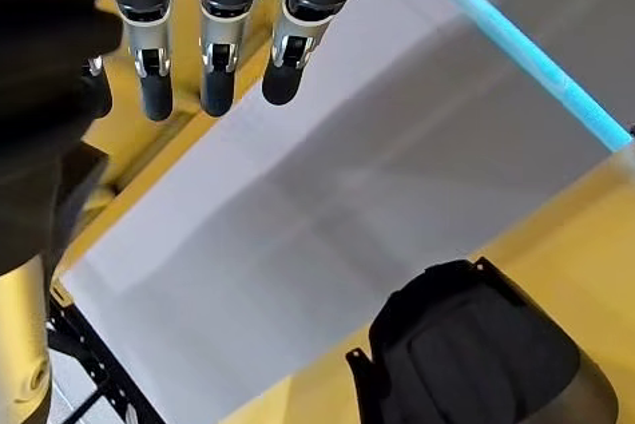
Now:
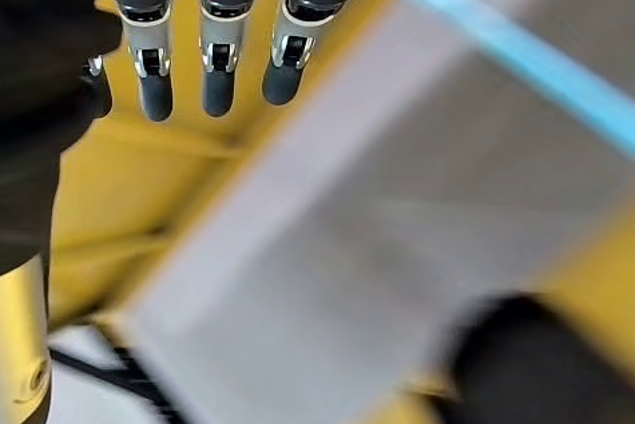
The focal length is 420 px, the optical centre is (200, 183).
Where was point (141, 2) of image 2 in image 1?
on the gripper
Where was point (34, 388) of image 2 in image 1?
on the gripper
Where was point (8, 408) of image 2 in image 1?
on the gripper
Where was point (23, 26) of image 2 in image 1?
on the gripper
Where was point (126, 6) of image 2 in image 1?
on the gripper
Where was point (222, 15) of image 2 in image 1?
on the gripper
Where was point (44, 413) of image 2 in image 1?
on the gripper
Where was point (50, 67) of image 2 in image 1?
on the gripper
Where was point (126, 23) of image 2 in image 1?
on the gripper
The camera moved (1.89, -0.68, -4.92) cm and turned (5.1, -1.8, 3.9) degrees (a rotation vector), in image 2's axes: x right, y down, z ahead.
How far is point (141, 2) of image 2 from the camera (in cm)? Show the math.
In image 1: it moves with the camera, so can't triangulate
Estimated depth: about 14.1 cm
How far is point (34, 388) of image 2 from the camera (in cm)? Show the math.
In image 1: it moves with the camera, so can't triangulate
Estimated depth: about 8.5 cm
